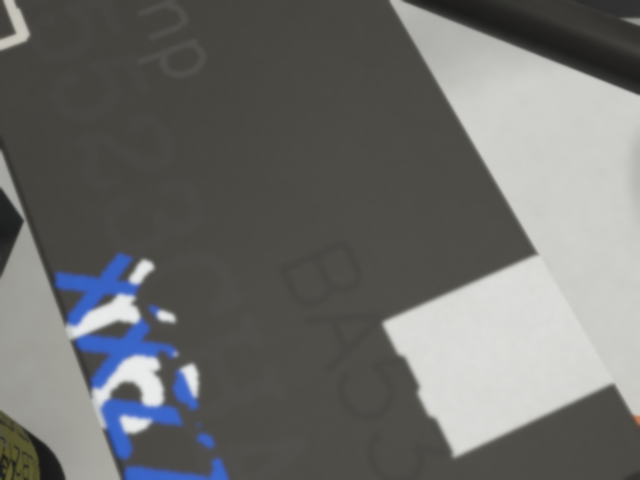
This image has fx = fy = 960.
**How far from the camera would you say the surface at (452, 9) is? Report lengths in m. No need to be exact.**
Around 0.35 m

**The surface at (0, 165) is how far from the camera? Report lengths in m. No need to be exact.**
Around 0.44 m

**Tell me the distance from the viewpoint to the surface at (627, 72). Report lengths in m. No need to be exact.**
Around 0.32 m

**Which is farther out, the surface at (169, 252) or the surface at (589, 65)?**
The surface at (589, 65)

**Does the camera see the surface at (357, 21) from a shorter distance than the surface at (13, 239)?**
Yes

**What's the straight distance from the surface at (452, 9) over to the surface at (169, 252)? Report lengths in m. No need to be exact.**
Around 0.26 m

